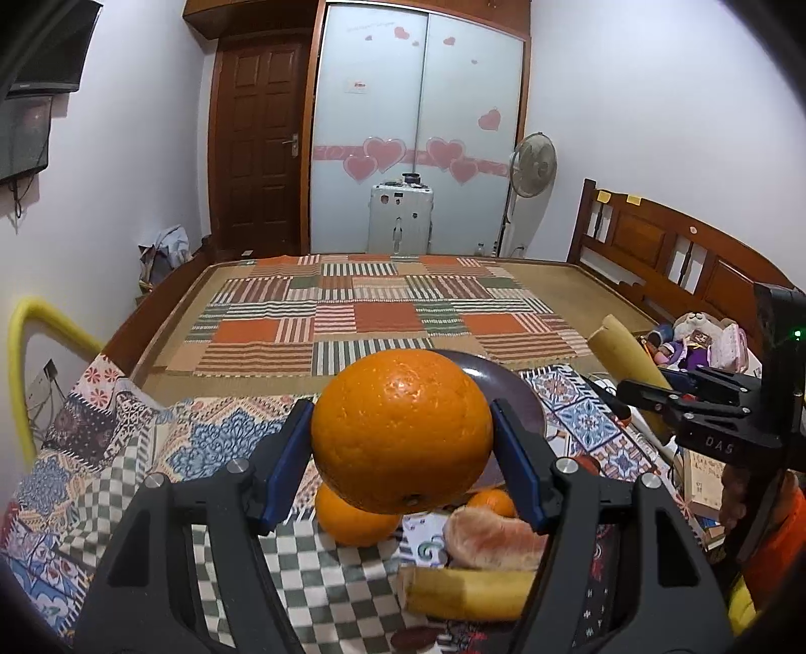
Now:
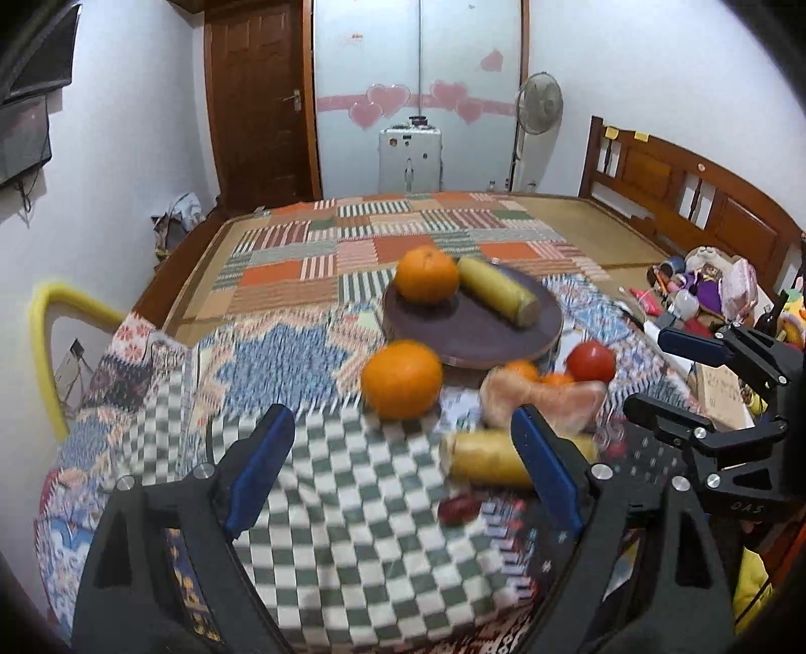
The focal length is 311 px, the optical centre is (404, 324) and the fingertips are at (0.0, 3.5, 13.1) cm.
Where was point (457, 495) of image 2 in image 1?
[413, 626]
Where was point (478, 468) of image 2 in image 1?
[437, 606]
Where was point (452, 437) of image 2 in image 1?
[410, 572]
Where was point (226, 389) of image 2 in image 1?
[178, 478]
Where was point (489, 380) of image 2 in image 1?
[456, 516]
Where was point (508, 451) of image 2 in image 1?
[469, 594]
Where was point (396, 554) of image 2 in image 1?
out of view
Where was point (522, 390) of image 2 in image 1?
[492, 527]
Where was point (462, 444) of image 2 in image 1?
[421, 583]
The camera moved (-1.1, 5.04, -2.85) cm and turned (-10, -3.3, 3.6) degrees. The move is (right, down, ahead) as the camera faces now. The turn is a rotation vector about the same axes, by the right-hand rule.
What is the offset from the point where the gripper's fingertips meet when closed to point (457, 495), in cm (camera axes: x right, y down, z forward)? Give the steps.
In image 1: (413, 626)
Lens distortion: too large to triangulate
Depth: about 18.2 cm
Right of the camera: about 3.6 cm
Down from the camera: about 11.4 cm
From the fingertips = (right, down, depth) - fingertips = (3.6, 11.4, 18.2) - (0.0, 3.5, 13.1) = (3.6, 7.9, 5.1) cm
If I closed now, would that point be between the fingertips? no
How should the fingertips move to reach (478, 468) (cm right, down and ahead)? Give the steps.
In image 1: (437, 606)
Lens distortion: too large to triangulate
Depth: about 17.7 cm
Right of the camera: about 4.7 cm
Down from the camera: about 9.1 cm
From the fingertips = (right, down, depth) - fingertips = (4.7, 9.1, 17.7) - (0.0, 3.5, 13.1) = (4.7, 5.6, 4.6) cm
If I closed now, would that point be between the fingertips? no
